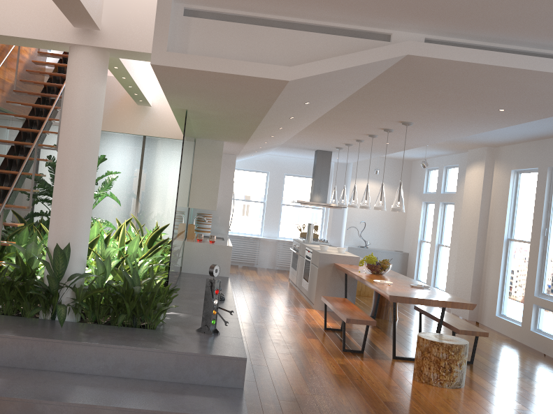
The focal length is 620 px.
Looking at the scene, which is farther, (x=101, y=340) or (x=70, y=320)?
(x=70, y=320)

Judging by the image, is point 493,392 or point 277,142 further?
point 277,142

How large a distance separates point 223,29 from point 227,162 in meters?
7.23

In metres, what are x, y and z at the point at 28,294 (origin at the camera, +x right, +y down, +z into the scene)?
(-1.98, 0.70, 4.86)

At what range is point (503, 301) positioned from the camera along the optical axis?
9131 mm

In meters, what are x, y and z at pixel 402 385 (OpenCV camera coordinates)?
(1.11, 1.58, 5.58)

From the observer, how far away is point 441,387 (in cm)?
567

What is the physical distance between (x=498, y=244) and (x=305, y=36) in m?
6.32

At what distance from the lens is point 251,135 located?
744cm

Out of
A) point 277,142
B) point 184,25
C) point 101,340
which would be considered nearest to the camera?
point 184,25

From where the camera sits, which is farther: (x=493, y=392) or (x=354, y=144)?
(x=354, y=144)

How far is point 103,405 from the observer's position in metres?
3.74

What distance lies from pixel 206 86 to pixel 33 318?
237 cm

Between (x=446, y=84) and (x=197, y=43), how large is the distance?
6.47 feet

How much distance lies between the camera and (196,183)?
28.4 feet

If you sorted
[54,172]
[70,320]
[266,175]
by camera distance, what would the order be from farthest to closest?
[266,175] → [54,172] → [70,320]

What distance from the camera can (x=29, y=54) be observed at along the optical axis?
8113 mm

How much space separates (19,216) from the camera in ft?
23.6

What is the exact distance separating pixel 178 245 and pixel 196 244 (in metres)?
1.62

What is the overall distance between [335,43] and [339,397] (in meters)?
2.76

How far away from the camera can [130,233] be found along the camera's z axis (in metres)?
7.94

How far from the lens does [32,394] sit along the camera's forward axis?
148 inches

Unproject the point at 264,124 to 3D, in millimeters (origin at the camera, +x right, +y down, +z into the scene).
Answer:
(-126, -863, 6464)
